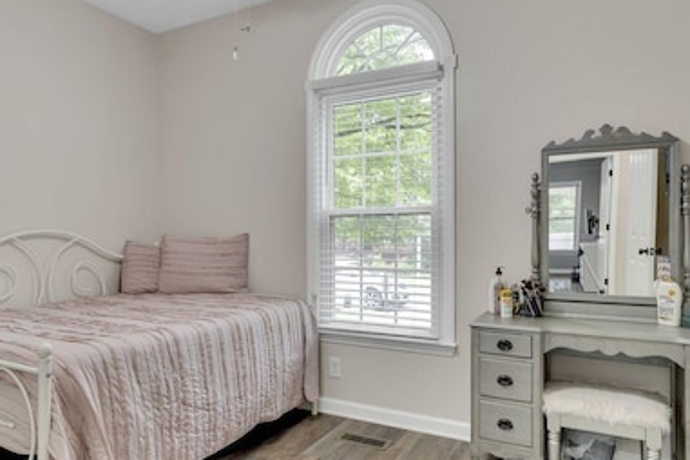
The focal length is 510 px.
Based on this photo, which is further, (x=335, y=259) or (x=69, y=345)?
(x=335, y=259)

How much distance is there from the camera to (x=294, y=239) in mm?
3360

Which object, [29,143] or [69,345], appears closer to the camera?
[69,345]

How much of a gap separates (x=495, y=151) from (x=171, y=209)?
7.61ft

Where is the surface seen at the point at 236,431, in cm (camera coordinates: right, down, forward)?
(-53, 98, 242)

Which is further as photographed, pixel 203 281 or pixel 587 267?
pixel 203 281

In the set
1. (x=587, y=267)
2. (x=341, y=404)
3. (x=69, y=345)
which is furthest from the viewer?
(x=341, y=404)

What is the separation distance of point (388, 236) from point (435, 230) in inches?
11.4

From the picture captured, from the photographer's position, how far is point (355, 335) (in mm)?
3172

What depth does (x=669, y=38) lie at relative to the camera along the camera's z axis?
2595 millimetres

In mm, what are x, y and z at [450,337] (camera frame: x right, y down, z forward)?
(563, 603, 2946)

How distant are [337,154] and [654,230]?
1692 millimetres

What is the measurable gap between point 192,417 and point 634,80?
2.55 metres

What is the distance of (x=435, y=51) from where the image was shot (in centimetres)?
303

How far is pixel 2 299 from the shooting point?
2725mm

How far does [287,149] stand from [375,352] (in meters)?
1.41

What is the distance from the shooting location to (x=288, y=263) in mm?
3368

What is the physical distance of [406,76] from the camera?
3045mm

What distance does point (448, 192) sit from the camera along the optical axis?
296 centimetres

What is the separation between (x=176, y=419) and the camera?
204 cm

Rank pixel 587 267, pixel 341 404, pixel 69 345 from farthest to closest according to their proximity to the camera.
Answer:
pixel 341 404, pixel 587 267, pixel 69 345

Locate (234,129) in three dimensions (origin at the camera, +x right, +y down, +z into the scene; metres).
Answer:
(-0.79, -0.70, 3.56)

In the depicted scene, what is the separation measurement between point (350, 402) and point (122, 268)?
182cm
